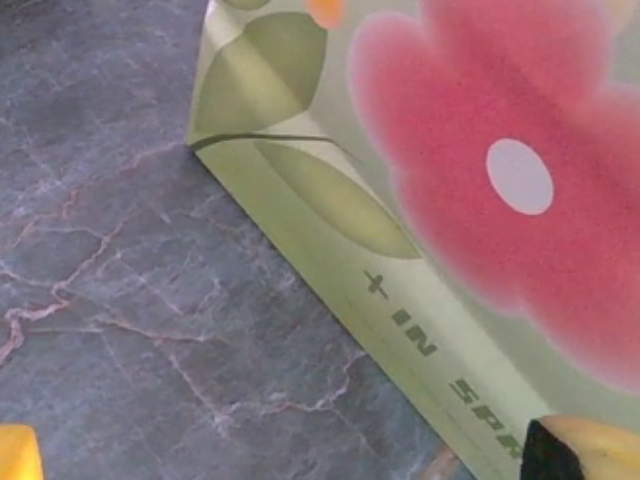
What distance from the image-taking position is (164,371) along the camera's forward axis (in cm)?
18.2

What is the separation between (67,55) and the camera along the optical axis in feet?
0.721

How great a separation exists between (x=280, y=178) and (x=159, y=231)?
3.8cm

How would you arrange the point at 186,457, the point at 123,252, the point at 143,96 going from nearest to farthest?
the point at 186,457
the point at 123,252
the point at 143,96

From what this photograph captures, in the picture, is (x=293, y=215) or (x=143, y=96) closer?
(x=293, y=215)

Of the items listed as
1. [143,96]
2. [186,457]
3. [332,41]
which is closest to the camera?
[332,41]

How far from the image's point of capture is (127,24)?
0.759 ft

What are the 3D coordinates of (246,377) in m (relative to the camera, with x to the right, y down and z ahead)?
(-0.018, 0.033, 0.186)

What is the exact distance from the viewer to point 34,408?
6.70 inches

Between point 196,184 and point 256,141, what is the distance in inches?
1.30

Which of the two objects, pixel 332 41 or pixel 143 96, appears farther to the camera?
pixel 143 96

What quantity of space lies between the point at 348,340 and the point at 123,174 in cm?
7.4

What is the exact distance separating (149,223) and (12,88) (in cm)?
5.8

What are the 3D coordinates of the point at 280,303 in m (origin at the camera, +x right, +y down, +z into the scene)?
(-0.010, 0.016, 0.198)

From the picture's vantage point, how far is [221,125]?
193 mm

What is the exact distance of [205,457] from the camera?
175 millimetres

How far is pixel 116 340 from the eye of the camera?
18.2 centimetres

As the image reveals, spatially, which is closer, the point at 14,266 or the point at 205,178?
the point at 14,266

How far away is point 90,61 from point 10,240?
6.3cm

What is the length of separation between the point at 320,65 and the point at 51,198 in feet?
0.288

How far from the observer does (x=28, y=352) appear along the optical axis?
0.176 m

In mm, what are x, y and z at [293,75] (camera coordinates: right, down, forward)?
(-6, -34, 158)

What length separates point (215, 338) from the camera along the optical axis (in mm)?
189
